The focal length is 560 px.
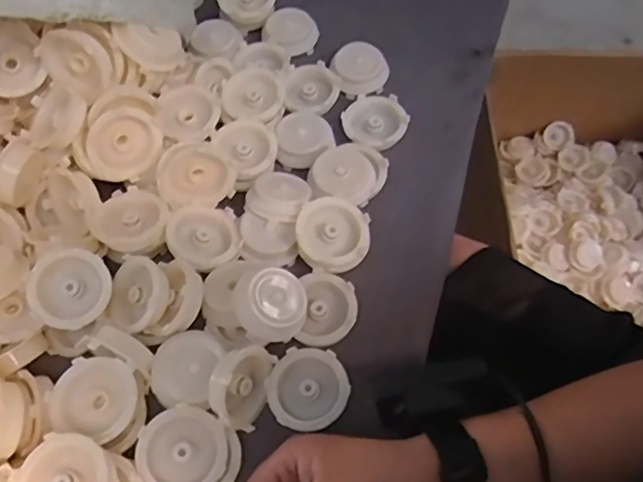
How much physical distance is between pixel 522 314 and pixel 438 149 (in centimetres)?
20.9

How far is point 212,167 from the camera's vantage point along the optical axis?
0.424m

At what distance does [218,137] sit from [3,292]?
7.65 inches

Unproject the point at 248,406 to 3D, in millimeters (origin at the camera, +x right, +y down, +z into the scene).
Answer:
(-49, 112, 376)

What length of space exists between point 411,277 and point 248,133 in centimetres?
17.9

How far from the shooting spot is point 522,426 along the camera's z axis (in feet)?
1.059

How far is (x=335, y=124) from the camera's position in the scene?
481mm

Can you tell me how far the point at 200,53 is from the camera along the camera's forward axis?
1.724 feet

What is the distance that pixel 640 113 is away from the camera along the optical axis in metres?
1.027

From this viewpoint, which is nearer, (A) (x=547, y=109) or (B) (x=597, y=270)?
(B) (x=597, y=270)

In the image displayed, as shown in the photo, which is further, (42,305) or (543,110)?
(543,110)

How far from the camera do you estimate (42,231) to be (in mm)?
432

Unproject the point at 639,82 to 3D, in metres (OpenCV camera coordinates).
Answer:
(0.548, -0.273, 0.960)

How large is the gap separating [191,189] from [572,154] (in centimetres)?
86.9

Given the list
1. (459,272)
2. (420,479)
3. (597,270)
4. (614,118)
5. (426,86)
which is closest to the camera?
(420,479)

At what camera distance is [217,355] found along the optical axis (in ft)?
1.218

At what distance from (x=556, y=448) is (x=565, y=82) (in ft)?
2.749

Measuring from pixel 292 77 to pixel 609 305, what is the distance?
2.267 feet

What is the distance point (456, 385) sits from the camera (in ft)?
1.091

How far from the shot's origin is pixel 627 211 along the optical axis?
1.002m

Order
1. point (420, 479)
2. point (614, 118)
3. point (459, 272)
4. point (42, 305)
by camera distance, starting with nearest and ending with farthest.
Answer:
point (420, 479) < point (42, 305) < point (459, 272) < point (614, 118)

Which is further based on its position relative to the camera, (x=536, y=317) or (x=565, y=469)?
(x=536, y=317)

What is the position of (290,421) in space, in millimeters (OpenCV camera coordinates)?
(-21, 118, 364)
